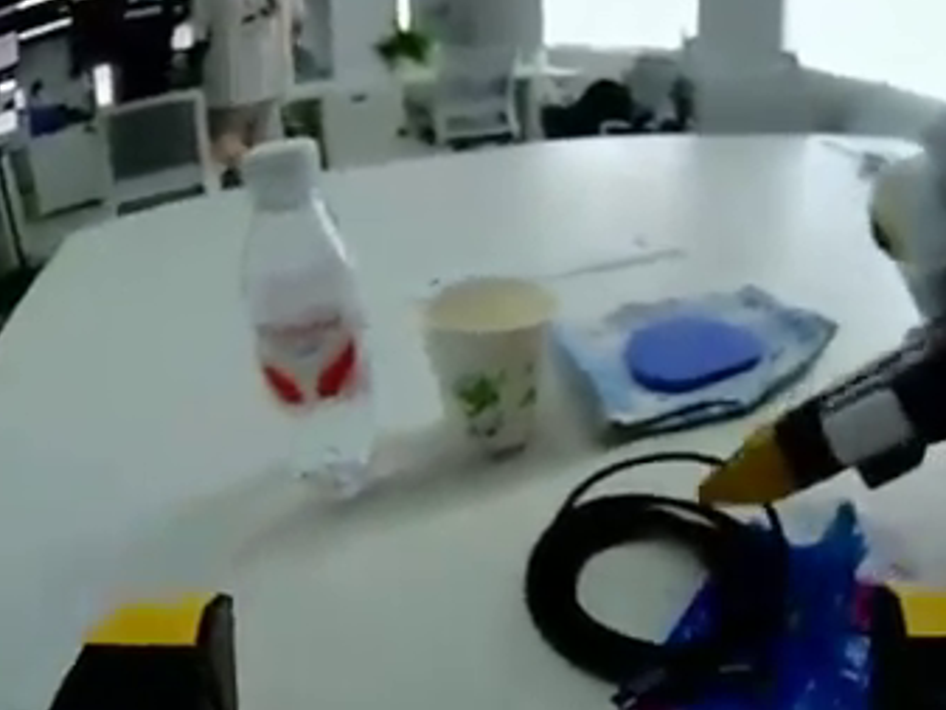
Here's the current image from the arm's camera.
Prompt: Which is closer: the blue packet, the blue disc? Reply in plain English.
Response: Between the blue packet and the blue disc, the one closer to the camera is the blue packet.

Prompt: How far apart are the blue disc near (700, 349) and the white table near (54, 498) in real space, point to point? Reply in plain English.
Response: Taking depth into account, the blue disc and the white table are 445 mm apart.

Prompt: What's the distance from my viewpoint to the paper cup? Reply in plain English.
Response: As far as I can tell, the paper cup is 294 mm from the camera.

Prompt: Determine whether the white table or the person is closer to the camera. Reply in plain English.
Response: The nearer to the camera, of the white table and the person, is the white table.

